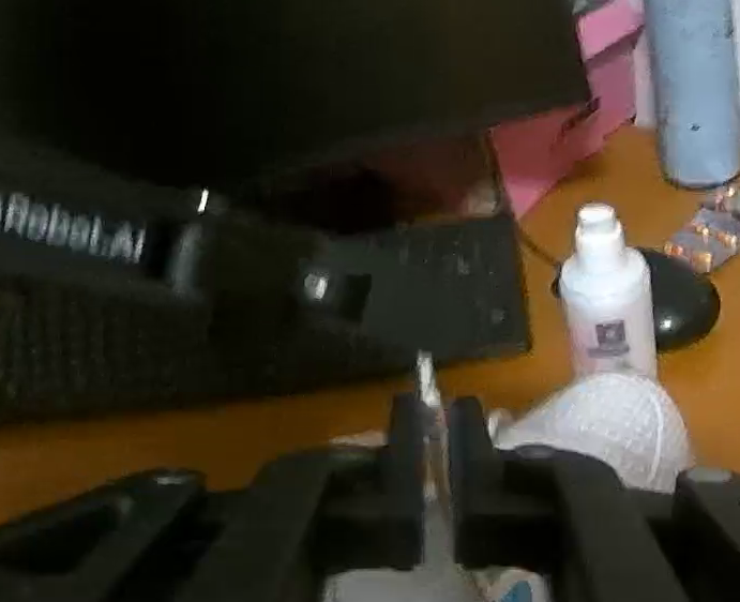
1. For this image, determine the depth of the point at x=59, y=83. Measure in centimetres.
46.0 cm
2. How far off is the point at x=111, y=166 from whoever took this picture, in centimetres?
47.8 cm
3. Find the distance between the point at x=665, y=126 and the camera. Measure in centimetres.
54.2 cm
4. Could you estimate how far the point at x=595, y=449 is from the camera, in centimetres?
30.7 cm
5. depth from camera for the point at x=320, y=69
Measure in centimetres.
45.2 cm
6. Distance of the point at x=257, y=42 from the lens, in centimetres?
44.7 cm
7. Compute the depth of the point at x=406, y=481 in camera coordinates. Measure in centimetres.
10.4 cm
